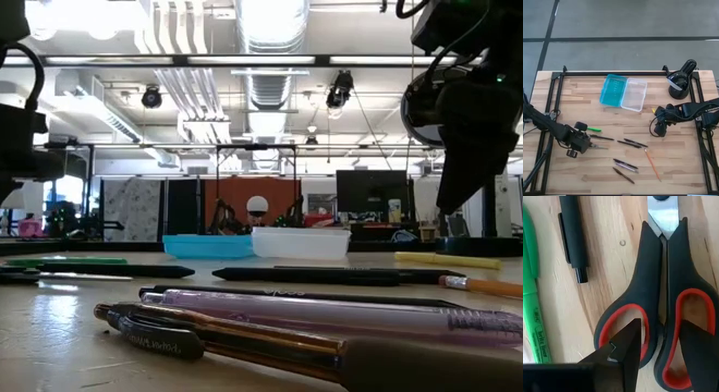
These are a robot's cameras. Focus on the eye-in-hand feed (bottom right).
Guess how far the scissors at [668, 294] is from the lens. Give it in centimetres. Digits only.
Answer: 9.2
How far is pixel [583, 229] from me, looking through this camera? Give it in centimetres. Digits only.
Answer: 10.2
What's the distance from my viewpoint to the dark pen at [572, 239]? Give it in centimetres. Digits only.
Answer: 10.2
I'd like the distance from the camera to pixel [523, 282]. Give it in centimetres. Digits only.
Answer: 11.3
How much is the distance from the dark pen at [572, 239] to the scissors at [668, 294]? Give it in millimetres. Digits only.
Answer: 60
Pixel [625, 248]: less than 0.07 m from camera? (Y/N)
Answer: N
